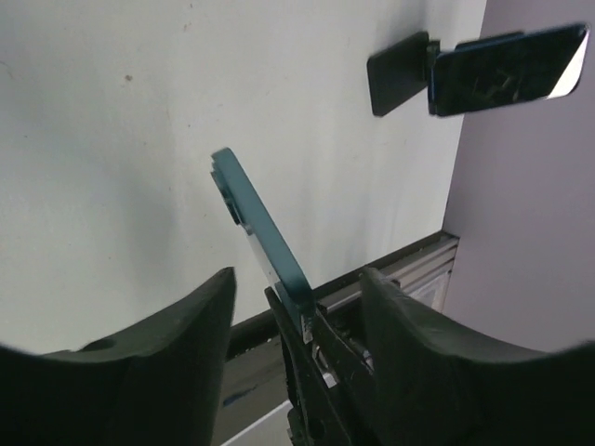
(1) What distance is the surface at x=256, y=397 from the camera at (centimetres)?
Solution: 45.2 centimetres
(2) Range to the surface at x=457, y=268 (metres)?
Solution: 0.743 metres
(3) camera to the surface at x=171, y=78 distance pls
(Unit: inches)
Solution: 10.6 inches
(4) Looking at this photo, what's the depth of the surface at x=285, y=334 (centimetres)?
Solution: 20.3 centimetres
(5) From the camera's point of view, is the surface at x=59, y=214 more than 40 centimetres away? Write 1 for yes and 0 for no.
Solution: 0
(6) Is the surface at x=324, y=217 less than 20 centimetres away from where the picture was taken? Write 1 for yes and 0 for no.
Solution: 0
